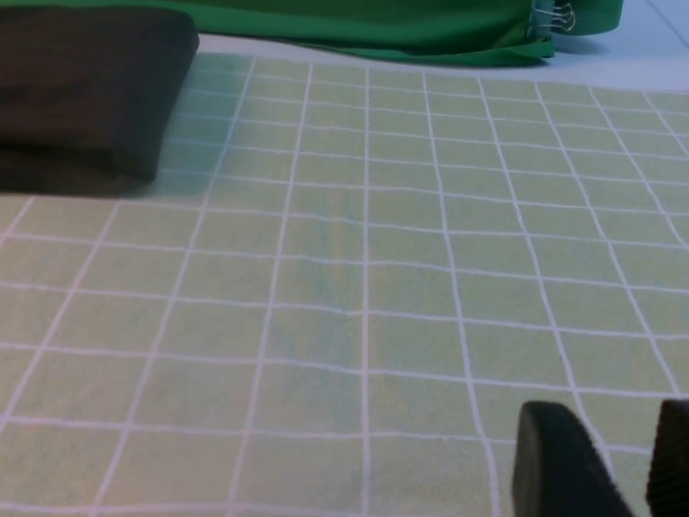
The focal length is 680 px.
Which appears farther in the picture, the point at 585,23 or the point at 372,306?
the point at 585,23

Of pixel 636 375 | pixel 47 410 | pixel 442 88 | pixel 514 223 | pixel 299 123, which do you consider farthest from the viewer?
pixel 442 88

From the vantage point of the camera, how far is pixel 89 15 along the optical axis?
524mm

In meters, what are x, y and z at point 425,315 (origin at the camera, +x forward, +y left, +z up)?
(0.342, -0.041, -0.028)

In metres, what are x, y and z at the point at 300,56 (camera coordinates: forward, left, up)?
(0.606, 0.038, 0.177)

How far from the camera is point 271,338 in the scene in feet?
1.05

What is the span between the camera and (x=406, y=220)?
407mm

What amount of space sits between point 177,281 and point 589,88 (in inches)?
16.41

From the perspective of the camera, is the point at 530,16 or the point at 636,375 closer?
the point at 636,375

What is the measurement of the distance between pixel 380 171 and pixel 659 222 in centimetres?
18.0

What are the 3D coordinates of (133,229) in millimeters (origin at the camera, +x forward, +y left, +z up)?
(377, 114, 16)

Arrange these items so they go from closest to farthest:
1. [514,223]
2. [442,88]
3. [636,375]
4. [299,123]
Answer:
[636,375] → [514,223] → [299,123] → [442,88]

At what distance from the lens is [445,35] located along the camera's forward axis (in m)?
0.61

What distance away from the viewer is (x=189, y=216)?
39.2 centimetres

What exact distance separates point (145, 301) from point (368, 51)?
369 millimetres

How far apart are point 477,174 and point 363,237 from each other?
0.11m

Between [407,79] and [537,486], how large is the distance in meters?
0.52

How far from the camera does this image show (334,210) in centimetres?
40.8

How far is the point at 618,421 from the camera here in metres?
0.30

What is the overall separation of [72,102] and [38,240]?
0.10 metres

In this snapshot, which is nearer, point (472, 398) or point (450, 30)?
point (472, 398)

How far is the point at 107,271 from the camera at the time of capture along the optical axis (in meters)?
0.35

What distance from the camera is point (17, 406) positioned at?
0.28 m
